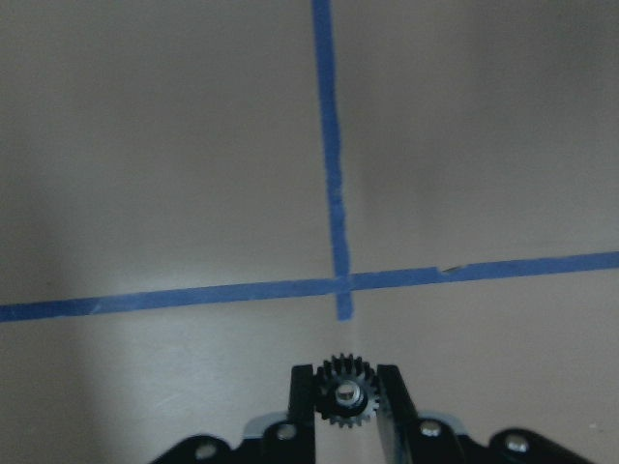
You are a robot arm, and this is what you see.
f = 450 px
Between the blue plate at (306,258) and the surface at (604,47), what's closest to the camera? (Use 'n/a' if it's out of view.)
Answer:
n/a
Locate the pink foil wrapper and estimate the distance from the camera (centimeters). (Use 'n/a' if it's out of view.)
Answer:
n/a
Does the bearing gear at (340,394) lie farther from the camera than the surface at (235,86)? (Use 'n/a' if it's out of view.)
Answer:
no
